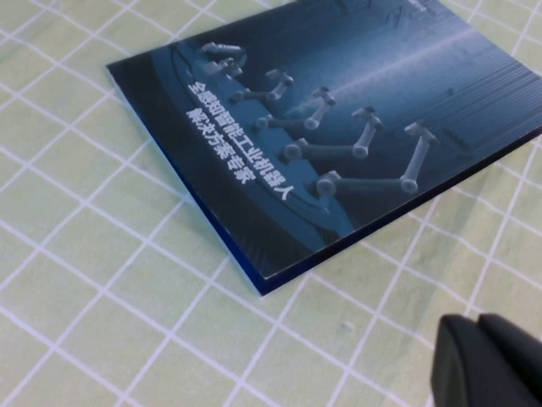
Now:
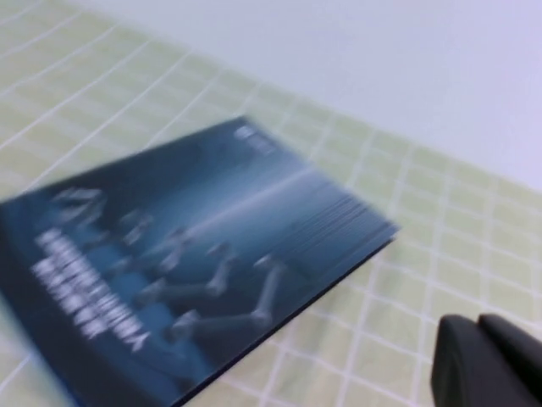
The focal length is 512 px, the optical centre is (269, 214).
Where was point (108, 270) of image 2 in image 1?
[255, 124]
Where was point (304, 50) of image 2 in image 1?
out of view
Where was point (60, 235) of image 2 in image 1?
[210, 85]
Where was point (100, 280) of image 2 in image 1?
[247, 132]
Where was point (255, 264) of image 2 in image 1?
[405, 129]
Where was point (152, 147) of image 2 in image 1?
[297, 0]
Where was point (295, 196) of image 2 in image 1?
[449, 61]
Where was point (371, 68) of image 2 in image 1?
out of view
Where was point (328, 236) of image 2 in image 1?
[484, 108]
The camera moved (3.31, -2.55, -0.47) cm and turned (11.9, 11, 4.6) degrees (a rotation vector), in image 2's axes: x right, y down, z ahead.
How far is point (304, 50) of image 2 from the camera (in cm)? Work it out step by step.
In image 1: out of view, so can't triangulate
Depth by eye ≈ 58.9 cm
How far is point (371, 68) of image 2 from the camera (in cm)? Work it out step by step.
In image 1: out of view, so can't triangulate
Depth by eye ≈ 57.7 cm
